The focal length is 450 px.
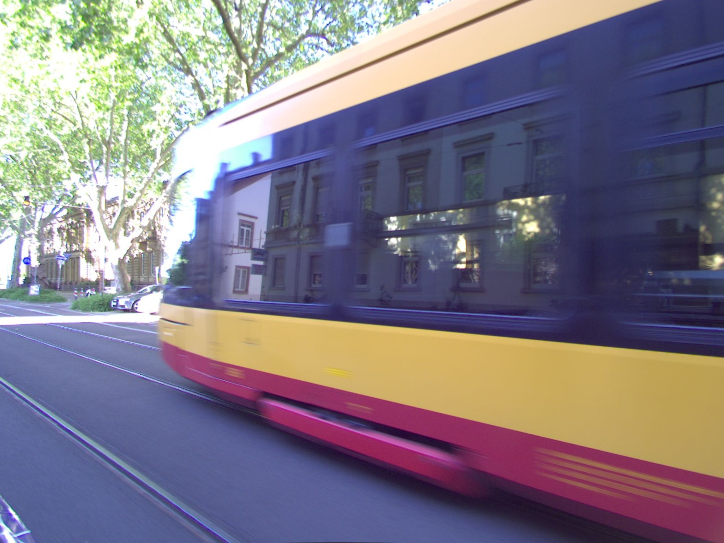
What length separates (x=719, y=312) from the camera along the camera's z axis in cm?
197

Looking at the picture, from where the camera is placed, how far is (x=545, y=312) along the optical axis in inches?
93.9

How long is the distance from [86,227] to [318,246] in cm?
6268

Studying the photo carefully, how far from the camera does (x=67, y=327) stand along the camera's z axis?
14.8m

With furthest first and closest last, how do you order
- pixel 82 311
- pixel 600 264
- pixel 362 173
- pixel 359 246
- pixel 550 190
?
1. pixel 82 311
2. pixel 362 173
3. pixel 359 246
4. pixel 550 190
5. pixel 600 264

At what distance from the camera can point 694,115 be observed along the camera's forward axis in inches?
140

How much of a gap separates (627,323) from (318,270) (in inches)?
110

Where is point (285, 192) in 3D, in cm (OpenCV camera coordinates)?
(-66, -66, 385)

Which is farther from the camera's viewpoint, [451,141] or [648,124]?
[648,124]

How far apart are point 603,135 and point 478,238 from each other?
217 centimetres

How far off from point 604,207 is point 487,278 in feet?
8.82

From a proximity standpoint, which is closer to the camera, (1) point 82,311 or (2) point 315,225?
(2) point 315,225

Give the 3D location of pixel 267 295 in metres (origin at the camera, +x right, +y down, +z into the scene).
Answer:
(-0.84, 0.21, 3.96)

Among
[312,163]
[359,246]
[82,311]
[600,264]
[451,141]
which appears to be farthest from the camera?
[82,311]

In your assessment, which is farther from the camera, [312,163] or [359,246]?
[312,163]

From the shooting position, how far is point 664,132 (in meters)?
3.94

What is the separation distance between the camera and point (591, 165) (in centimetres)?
453

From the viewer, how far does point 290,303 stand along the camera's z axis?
3709mm

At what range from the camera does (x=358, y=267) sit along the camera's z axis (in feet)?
11.2

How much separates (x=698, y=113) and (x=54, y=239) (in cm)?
8050

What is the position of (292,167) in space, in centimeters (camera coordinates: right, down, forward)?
(-59, -85, 377)

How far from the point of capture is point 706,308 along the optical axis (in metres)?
1.96

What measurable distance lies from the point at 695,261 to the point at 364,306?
9.40 feet
